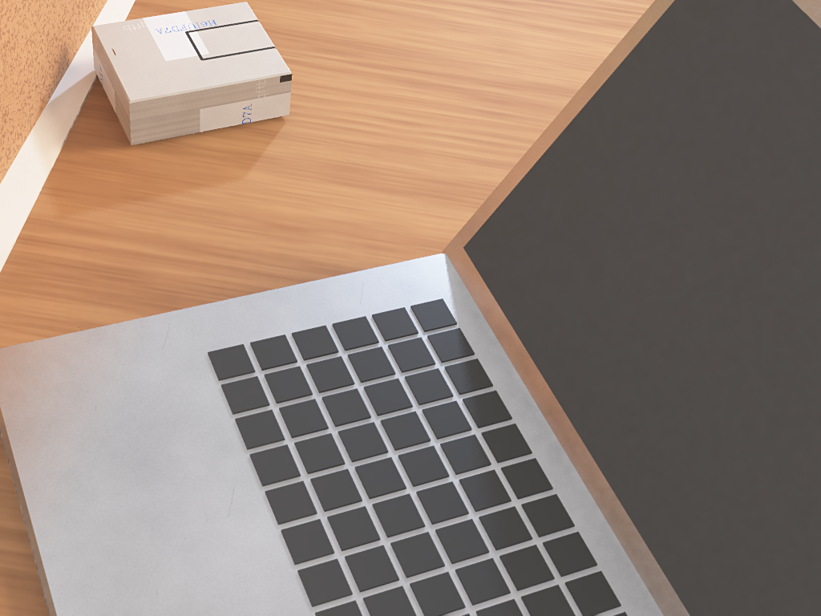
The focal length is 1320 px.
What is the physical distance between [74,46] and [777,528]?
44.7cm

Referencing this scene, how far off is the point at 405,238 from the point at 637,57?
14.9cm

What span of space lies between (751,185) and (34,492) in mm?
300

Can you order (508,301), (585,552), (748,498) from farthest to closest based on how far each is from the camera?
1. (508,301)
2. (585,552)
3. (748,498)

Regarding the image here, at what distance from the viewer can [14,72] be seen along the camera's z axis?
0.626 metres

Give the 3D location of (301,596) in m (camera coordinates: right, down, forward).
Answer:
(-0.041, 0.107, 0.488)

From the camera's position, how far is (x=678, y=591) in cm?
49.8

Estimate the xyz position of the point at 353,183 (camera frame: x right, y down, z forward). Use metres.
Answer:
(-0.029, -0.063, 0.669)

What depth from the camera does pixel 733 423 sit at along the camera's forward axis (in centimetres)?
49.5

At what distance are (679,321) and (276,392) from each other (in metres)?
0.168

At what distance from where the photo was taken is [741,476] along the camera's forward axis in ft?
1.602

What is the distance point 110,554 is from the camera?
491mm

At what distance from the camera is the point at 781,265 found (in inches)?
19.42

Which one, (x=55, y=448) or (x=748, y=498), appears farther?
(x=55, y=448)

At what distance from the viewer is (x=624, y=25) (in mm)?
797

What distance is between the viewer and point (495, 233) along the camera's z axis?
60.2 cm

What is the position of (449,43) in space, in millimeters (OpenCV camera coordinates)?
(23, -153, 763)

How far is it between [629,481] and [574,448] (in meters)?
0.032

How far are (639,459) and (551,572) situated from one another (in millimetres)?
57

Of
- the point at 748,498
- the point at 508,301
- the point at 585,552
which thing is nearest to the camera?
the point at 748,498

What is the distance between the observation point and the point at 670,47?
551mm
